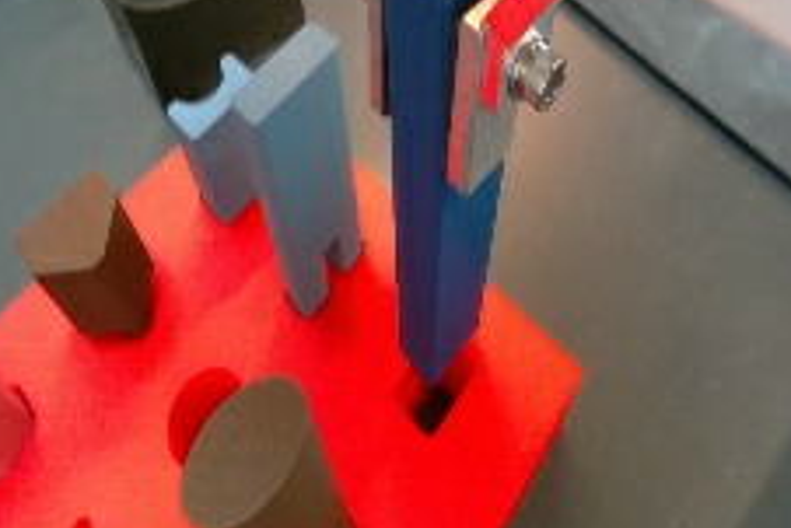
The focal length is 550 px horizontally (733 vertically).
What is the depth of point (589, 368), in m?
0.30
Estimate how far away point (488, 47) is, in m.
0.11
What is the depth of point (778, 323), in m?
0.30
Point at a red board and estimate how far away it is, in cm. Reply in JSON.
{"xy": [428, 512], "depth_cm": 22.1}
